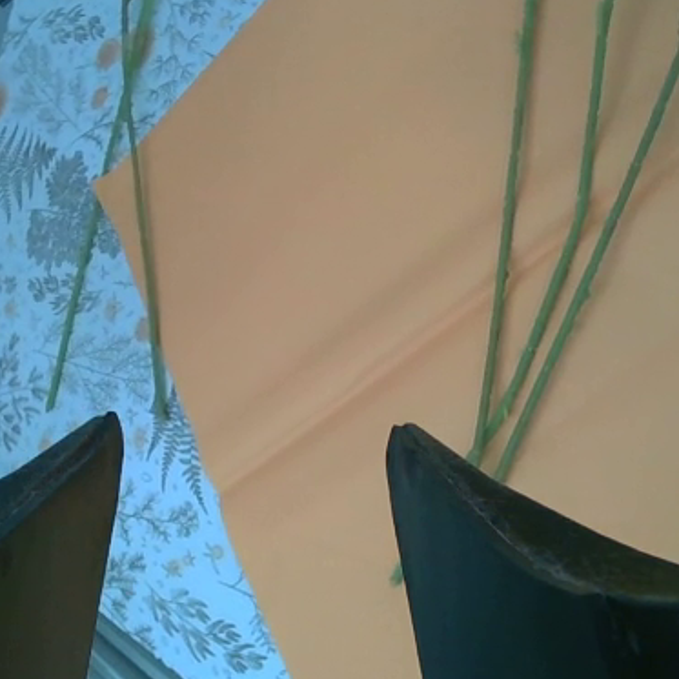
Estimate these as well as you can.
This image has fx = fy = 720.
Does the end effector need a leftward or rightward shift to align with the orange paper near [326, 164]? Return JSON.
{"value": "right"}
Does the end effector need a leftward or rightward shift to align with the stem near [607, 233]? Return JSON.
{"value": "right"}
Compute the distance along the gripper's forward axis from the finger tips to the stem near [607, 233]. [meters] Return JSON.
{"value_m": 0.175}
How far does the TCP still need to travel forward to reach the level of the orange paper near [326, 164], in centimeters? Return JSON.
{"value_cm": 29.7}
